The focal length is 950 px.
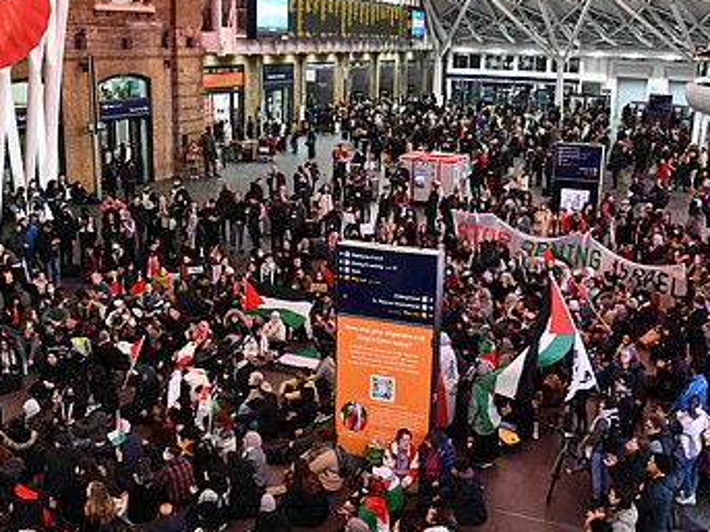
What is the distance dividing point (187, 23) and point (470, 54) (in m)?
42.9

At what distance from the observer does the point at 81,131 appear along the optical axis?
3097cm

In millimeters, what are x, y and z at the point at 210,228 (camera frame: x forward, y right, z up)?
(22752, -3446, 878)

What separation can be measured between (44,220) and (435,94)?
56541 millimetres

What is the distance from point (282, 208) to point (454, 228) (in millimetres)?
4351

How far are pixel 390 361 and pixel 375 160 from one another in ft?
81.2

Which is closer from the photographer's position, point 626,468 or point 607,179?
point 626,468

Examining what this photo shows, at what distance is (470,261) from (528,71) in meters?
55.5

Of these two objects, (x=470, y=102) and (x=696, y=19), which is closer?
(x=696, y=19)

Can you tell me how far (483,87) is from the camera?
75579mm

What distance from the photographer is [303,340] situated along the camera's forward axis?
57.7 ft

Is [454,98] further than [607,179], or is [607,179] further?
[454,98]

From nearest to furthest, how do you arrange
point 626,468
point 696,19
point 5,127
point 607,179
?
1. point 626,468
2. point 5,127
3. point 607,179
4. point 696,19

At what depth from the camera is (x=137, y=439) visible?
11.8 metres

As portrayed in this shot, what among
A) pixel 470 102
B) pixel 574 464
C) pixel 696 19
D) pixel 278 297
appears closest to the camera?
pixel 574 464

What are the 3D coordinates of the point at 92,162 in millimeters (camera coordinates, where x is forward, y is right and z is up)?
(31847, -8723, 3421)

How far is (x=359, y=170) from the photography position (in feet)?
104

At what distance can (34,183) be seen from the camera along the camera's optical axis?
25.3 m

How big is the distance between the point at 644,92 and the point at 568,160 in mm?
46953

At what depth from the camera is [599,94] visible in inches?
2808

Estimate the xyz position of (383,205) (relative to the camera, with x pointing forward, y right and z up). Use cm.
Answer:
(2652, 80, 165)

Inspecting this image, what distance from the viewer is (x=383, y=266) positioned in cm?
1289

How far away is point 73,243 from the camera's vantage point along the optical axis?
22.8 metres
